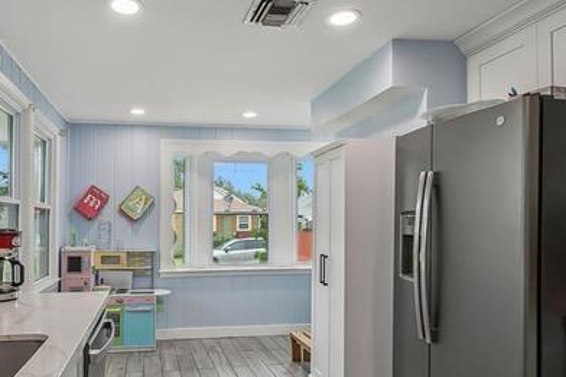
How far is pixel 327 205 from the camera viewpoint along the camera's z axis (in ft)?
11.0

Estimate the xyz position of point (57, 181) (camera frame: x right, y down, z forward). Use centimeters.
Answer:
(-219, -7, 424)

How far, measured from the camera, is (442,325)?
2310mm

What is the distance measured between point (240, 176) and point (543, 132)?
3810 mm

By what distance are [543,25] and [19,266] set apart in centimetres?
292

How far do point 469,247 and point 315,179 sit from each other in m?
1.54

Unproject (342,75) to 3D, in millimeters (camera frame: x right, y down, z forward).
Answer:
(427, -829, 3604)

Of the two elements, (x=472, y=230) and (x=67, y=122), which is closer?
(x=472, y=230)

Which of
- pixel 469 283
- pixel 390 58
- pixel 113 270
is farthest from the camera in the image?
pixel 113 270

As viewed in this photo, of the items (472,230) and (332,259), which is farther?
(332,259)

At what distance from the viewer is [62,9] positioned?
7.73 feet

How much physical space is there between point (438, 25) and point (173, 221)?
3423 millimetres

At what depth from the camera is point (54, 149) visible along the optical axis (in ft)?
13.9

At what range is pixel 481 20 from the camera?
2792 mm

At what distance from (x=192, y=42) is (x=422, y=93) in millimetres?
1474

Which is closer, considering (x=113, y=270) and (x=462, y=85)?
(x=462, y=85)

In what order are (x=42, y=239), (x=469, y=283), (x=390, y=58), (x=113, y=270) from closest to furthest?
(x=469, y=283) < (x=390, y=58) < (x=42, y=239) < (x=113, y=270)

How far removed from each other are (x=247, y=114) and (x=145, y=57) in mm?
1832

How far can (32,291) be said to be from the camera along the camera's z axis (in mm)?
3184

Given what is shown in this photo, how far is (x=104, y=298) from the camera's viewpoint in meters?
2.15

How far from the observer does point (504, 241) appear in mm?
2015

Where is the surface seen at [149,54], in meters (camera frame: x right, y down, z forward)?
(-0.89, -0.88, 3.04)

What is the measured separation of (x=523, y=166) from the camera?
1.96m
